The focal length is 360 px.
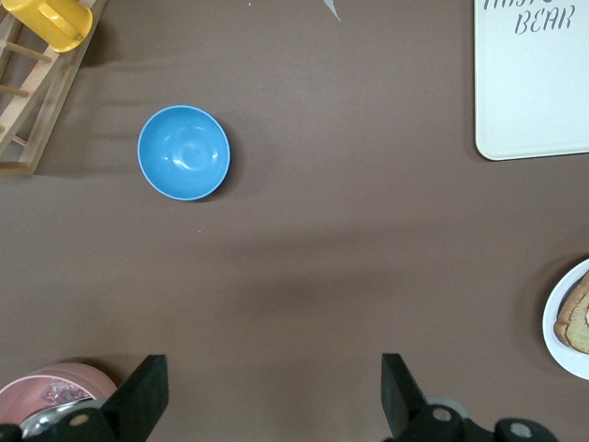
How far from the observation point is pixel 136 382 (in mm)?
125

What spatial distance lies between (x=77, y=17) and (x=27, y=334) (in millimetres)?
530

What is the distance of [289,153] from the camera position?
1.856 ft

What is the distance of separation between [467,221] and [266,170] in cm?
32.9

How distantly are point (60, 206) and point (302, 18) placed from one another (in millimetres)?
488

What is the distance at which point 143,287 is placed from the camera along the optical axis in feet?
2.017

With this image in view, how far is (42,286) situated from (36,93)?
32.2cm

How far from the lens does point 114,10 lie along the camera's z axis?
0.541m

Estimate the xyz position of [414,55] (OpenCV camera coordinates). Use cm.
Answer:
(17.7, -24.5, 53.3)

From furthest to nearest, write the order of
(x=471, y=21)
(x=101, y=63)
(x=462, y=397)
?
1. (x=462, y=397)
2. (x=101, y=63)
3. (x=471, y=21)

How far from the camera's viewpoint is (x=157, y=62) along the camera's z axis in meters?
0.551

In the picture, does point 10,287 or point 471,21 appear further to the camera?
point 10,287

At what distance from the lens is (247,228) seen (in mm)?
589

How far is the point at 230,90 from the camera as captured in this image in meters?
0.554

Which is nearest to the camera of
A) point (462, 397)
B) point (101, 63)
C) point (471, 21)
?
point (471, 21)

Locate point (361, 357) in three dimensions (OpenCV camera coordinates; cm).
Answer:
(11.6, 23.4, 61.8)

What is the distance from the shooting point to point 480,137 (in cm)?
54.6

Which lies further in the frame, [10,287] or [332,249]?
[10,287]

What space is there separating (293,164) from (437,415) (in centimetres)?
49.1

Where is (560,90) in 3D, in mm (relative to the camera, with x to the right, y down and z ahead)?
(394, -194, 530)

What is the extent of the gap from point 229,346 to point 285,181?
300 millimetres

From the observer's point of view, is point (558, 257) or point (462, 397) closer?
point (558, 257)

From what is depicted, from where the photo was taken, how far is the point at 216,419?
0.653 meters
